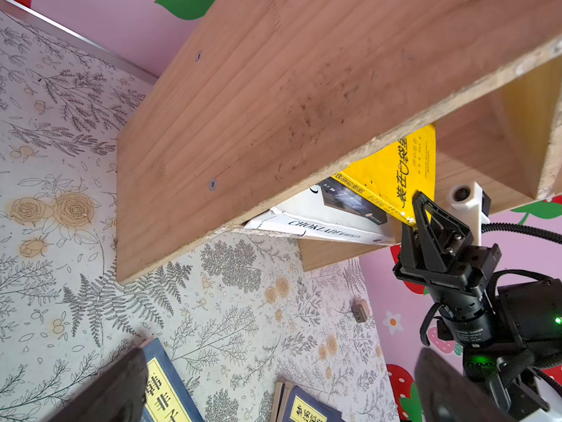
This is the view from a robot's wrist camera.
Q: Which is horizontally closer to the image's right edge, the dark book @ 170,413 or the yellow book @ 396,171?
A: the yellow book
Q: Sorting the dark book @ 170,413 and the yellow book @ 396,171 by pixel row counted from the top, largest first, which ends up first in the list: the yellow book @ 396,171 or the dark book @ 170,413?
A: the dark book
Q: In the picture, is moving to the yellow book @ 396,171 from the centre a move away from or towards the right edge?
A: towards
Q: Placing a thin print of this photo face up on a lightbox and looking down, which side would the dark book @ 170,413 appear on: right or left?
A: left
